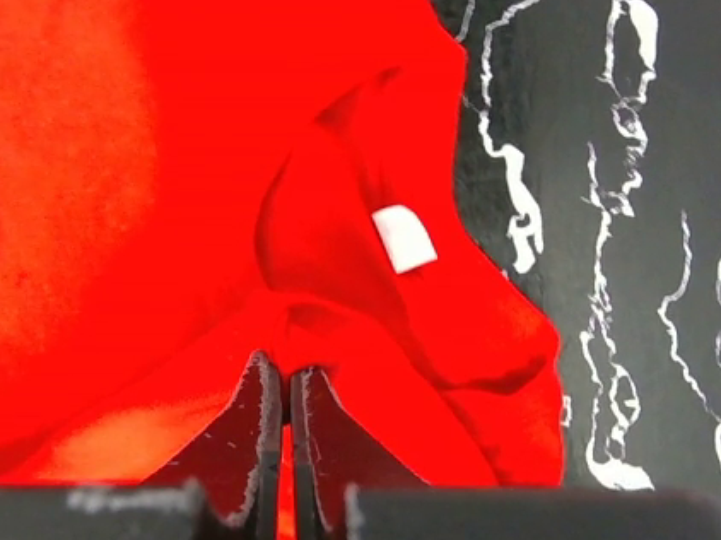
**Question:** Distance between the white neck label at pixel (404, 240) and point (267, 154) please
**Answer:** 6.5 centimetres.

